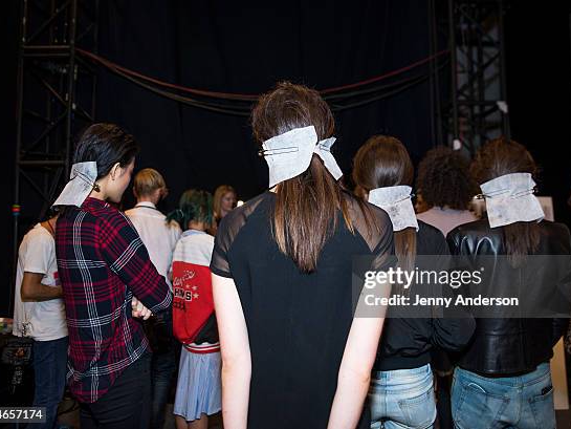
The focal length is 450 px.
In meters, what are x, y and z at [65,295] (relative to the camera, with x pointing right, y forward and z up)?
(-0.72, 1.49, -0.26)

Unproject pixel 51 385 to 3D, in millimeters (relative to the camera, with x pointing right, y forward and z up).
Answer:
(-1309, 2545, -957)

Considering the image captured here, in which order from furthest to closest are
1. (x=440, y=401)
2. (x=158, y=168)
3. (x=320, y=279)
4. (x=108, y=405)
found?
1. (x=158, y=168)
2. (x=440, y=401)
3. (x=108, y=405)
4. (x=320, y=279)

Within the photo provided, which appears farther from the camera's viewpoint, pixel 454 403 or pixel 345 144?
pixel 345 144

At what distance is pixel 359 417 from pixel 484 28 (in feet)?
15.8

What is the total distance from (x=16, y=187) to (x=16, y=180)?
0.17 feet

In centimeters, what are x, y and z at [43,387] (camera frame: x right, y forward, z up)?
(-135, 254, -97)

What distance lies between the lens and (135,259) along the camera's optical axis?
144cm

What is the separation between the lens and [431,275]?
4.69 ft

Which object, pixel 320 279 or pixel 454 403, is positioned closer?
pixel 320 279

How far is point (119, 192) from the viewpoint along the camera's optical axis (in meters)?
1.58

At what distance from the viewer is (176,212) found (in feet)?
8.83

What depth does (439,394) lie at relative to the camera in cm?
238

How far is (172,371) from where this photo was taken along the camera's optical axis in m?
2.52

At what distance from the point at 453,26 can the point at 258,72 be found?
177cm

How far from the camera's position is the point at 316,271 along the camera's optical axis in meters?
0.98

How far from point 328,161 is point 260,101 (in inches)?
8.9

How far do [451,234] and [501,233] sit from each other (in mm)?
169

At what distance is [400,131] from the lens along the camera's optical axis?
4291 mm

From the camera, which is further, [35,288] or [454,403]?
[35,288]

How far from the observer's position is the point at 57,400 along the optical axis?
255 cm

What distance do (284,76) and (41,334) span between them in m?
2.98

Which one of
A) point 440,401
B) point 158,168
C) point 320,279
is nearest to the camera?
point 320,279
